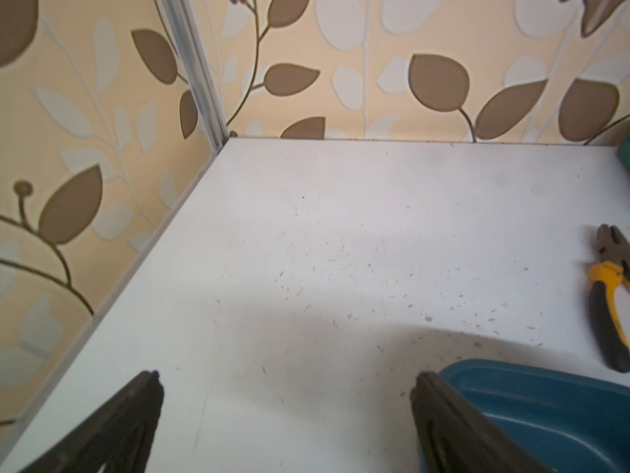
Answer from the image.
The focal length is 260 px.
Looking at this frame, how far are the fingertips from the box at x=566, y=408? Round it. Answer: 24 cm.
